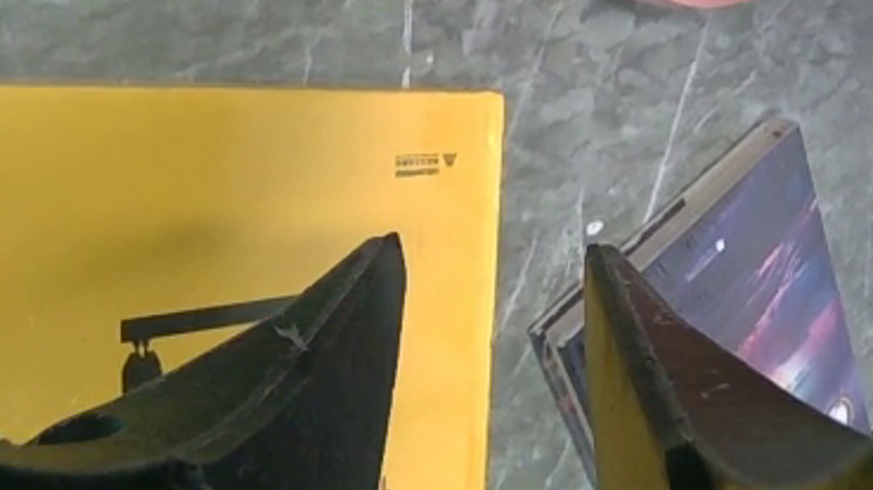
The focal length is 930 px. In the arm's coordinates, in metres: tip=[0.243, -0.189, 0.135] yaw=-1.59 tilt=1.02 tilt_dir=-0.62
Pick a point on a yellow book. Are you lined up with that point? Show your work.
Yellow book: at (117, 204)
Spot straight below the gripper: (205, 185)
Error right in the picture ≈ -0.021 m
Error up in the picture ≈ -0.002 m
Picture right, in the arm's axes = (cos(yaw), sin(yaw)) = (cos(-1.59), sin(-1.59)) = (-0.019, -1.000)
Picture up, in the arm's axes = (-sin(yaw), cos(yaw)) = (1.000, -0.019)
Move = error right × picture right + error up × picture up = -0.021 × (-0.019, -1.000) + (-0.002) × (1.000, -0.019) = (-0.002, 0.021) m
Target = tip + move = (0.243, -0.189) + (-0.002, 0.021) = (0.241, -0.168) m
Distance to move = √((-0.002)² + 0.021²) = 0.021 m
Lined up (within 0.02 m)? 0.021 ≥ 0.02, so no
